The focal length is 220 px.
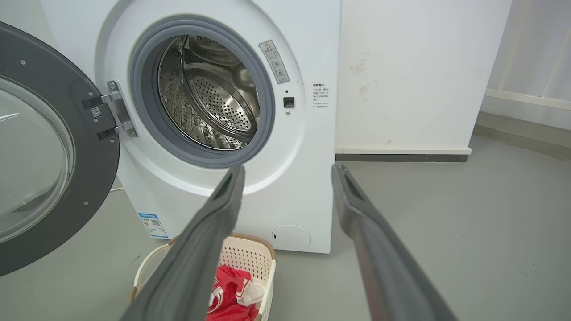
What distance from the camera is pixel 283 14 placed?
367 millimetres

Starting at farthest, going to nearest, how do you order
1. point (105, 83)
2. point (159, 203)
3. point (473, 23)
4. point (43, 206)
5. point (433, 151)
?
point (433, 151) → point (473, 23) → point (159, 203) → point (105, 83) → point (43, 206)

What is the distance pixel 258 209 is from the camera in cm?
60.1

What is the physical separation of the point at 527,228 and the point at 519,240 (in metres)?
0.081

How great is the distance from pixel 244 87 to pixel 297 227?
551 millimetres

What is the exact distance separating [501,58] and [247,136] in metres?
1.372

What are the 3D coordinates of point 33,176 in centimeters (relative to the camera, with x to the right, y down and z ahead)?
(-48.3, 3.8, 40.7)

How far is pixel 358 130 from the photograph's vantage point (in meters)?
1.058

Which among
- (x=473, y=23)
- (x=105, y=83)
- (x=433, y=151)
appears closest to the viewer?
(x=105, y=83)

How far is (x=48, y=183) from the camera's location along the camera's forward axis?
42.7 centimetres

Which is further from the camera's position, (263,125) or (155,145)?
(155,145)

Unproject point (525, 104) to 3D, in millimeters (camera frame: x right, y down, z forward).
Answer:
(1394, -307, 1190)

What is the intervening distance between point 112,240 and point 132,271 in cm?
21.4

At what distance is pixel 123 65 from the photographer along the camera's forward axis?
19.09 inches

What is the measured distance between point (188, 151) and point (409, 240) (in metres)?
0.723

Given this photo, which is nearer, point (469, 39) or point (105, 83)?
point (105, 83)

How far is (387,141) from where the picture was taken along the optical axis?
3.473 ft

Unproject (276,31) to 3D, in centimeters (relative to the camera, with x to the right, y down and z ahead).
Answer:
(-1.1, -22.7, 39.3)

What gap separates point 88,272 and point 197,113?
2.117 ft

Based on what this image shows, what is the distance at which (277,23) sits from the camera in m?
0.376

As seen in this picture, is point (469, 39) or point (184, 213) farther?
point (469, 39)

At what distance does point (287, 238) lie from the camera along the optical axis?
0.645m

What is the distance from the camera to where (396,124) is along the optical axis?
1.010 metres
